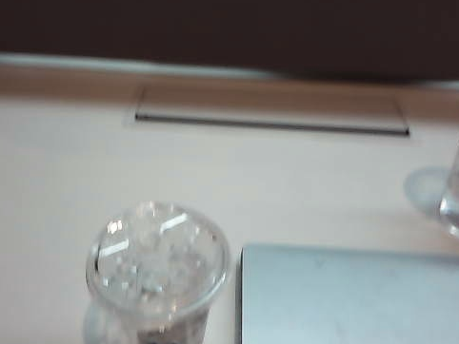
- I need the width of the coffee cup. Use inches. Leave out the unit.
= 3.4
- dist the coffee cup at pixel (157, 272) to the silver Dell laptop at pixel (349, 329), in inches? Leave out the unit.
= 6.8
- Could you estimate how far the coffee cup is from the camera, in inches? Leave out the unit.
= 10.8
